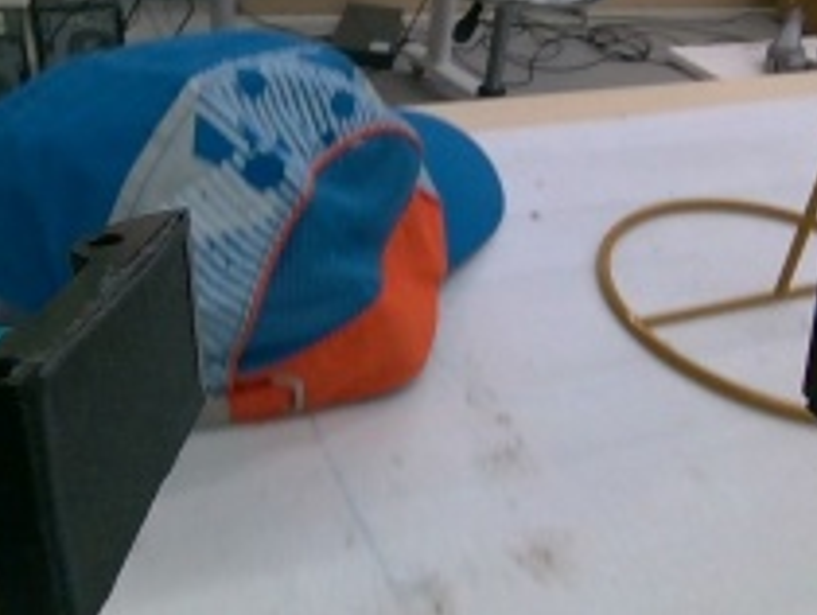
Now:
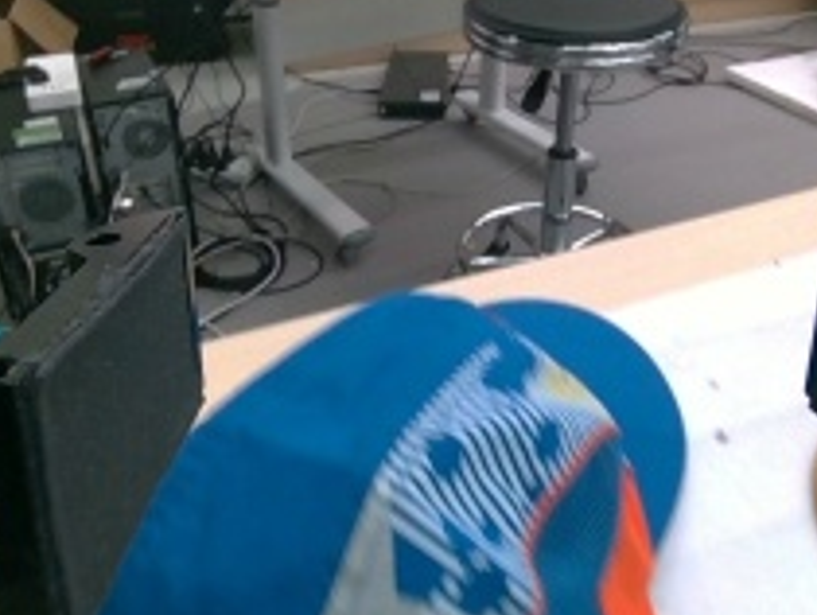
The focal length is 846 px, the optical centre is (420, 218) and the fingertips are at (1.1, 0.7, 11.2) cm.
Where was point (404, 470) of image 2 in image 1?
[215, 78]
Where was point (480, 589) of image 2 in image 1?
[260, 166]
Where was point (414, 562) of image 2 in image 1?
[211, 137]
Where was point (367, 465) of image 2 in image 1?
[186, 72]
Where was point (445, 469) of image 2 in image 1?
[250, 90]
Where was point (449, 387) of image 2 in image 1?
[267, 53]
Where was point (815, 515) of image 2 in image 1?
[594, 267]
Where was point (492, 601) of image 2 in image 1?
[272, 182]
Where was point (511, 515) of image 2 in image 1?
[302, 142]
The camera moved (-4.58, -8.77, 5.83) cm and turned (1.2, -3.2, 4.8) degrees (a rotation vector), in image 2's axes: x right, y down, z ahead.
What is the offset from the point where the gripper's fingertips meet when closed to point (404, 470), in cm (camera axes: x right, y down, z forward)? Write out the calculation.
Same point in image 1: (215, 78)
Lens distortion: small
With the camera's turn undone = (215, 78) rotated by (-1.2, 3.2, -4.8) degrees = (255, 113)
Parallax in y = 113 - 470 = -357 px
Pixels from centre = 113 - 218 = -105 px
Depth = (focal length × move down - pixels from centre × move ahead) / parallax = (846 × (-8.77) - (-105) × 5.83) / (-357) = (-7419.42 - (-612.15)) / (-357) = -6807.27 / (-357) = 19.1 cm
Right of the camera = (x - centre x) × depth / focal length = (404 - 420) × 19.1 / 846 = -0.4 cm
Down from the camera = (y - centre y) × depth / focal length = (470 - 218) × 19.1 / 846 = 5.7 cm
From the fingertips = (right, down, depth) - fingertips = (-0.4, 5.7, 19.1) - (1.1, 0.7, 11.2) = (-1.5, 5.0, 7.9) cm
Between the fingers? no
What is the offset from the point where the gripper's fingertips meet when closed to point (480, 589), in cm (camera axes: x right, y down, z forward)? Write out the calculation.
Same point in image 1: (260, 166)
Lens distortion: small
With the camera's turn undone = (260, 166) rotated by (-1.2, 3.2, -4.8) degrees = (306, 196)
Parallax in y = 196 - 589 = -393 px
Pixels from centre = 196 - 218 = -22 px
Depth = (focal length × move down - pixels from centre × move ahead) / parallax = (846 × (-8.77) - (-22) × 5.83) / (-393) = (-7419.42 - (-128.26)) / (-393) = -7291.16 / (-393) = 18.6 cm
Right of the camera = (x - centre x) × depth / focal length = (480 - 420) × 18.6 / 846 = 1.3 cm
Down from the camera = (y - centre y) × depth / focal length = (589 - 218) × 18.6 / 846 = 8.2 cm
From the fingertips = (right, down, depth) - fingertips = (1.3, 8.2, 18.6) - (1.1, 0.7, 11.2) = (0.2, 7.5, 7.4) cm
Between the fingers? no
